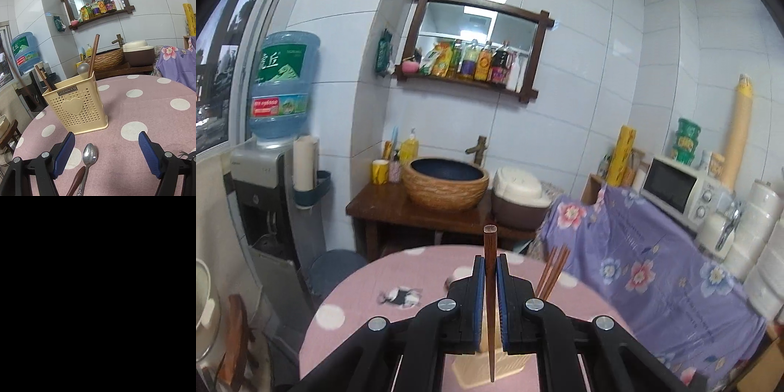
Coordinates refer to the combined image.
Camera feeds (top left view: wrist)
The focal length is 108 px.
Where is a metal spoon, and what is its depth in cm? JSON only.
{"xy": [87, 163], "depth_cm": 21.9}
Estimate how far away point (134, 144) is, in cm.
23.6
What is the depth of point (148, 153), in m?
0.087
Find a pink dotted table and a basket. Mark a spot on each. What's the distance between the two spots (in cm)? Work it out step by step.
Pink dotted table: at (159, 118), depth ≈ 28.1 cm
Basket: at (76, 108), depth ≈ 26.9 cm
Difference across the image ≈ 23.1 cm
Depth difference = 28.1 − 26.9 = 1.2 cm
Total distance = √(difference across the image² + depth difference²) = √(23.1² + 1.2²) = 23.1 cm
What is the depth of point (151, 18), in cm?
79.8
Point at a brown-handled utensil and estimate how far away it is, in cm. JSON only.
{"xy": [74, 184], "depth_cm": 17.3}
